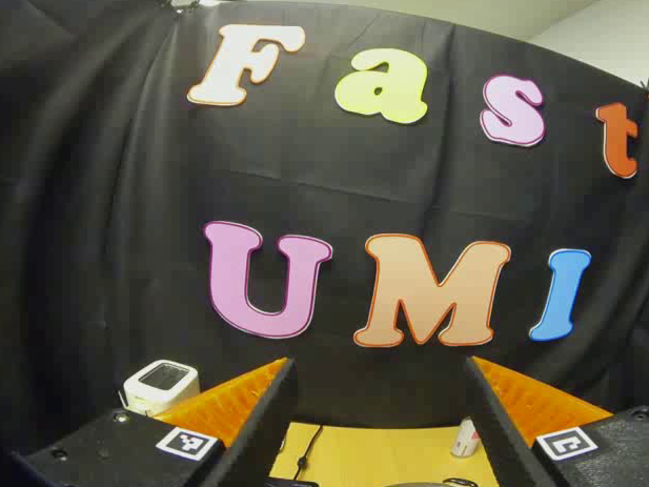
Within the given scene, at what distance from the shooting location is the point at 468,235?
0.703m

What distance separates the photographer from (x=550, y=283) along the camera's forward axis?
27.02 inches

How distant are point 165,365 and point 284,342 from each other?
1.102 feet

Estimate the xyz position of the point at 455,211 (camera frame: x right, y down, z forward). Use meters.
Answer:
(0.292, -0.077, 0.704)

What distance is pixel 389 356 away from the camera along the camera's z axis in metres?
0.741

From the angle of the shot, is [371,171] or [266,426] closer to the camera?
[266,426]

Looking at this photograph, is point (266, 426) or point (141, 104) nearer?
point (266, 426)

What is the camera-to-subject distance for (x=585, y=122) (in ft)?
2.091

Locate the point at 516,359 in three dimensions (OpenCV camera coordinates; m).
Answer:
(0.475, 0.357, 0.718)

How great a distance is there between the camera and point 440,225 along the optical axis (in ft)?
2.326

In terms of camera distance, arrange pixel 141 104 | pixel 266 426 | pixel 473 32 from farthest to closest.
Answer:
1. pixel 141 104
2. pixel 473 32
3. pixel 266 426

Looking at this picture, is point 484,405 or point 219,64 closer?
point 484,405

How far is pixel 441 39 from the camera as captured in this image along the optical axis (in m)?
0.668

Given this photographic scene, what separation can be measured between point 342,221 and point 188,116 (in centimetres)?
49.5

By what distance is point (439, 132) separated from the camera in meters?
0.687

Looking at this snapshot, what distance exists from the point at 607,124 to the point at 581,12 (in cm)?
98.0

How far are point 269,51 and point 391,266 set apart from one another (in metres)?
0.671

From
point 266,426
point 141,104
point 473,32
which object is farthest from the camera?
point 141,104

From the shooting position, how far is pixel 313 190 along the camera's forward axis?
2.385 feet

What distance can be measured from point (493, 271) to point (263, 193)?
559 mm

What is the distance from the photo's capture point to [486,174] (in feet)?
2.258

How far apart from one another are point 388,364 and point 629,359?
77.2 centimetres

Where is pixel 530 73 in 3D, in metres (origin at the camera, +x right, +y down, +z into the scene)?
(0.527, -0.504, 0.650)
